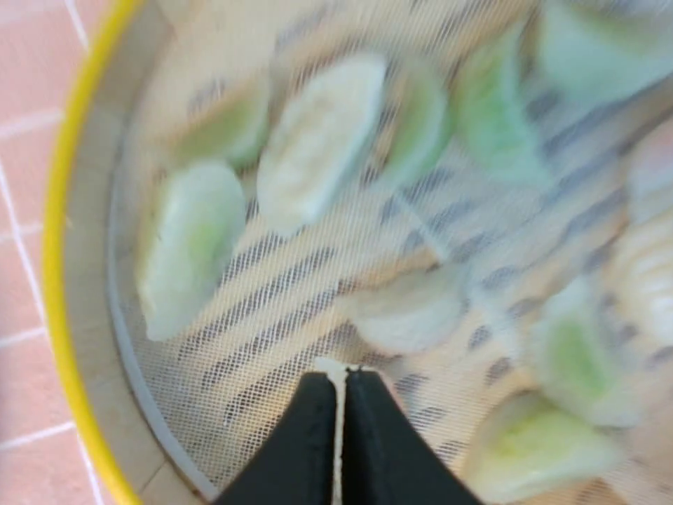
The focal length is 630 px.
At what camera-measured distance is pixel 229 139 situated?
19.0 cm

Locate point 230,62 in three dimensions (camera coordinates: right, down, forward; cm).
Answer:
(-3.2, -5.7, 19.1)

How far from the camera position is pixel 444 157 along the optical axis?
0.196m

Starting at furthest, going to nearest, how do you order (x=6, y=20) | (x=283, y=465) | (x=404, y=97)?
1. (x=6, y=20)
2. (x=404, y=97)
3. (x=283, y=465)

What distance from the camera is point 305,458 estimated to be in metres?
0.084

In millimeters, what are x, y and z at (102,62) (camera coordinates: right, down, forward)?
(-60, -49, 164)

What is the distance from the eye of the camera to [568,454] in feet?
0.644

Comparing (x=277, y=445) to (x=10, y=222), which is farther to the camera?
(x=10, y=222)

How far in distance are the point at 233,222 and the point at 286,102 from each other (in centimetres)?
4.0

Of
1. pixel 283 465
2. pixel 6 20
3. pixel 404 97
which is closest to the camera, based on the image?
pixel 283 465

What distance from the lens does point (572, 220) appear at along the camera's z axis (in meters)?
0.204

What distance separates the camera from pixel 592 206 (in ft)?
0.666

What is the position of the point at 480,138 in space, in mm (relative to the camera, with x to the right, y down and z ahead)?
(44, -35, 193)

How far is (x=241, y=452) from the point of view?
215mm

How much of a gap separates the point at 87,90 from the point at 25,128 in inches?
3.35

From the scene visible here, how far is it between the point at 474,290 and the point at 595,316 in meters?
0.039

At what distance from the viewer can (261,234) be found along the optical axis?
0.197 metres

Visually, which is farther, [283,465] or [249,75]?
[249,75]

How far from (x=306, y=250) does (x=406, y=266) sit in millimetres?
33

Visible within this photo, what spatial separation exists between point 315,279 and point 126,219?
0.060 metres

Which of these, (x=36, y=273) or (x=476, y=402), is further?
(x=36, y=273)

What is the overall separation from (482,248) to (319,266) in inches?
2.09

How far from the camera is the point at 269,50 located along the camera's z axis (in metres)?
0.191
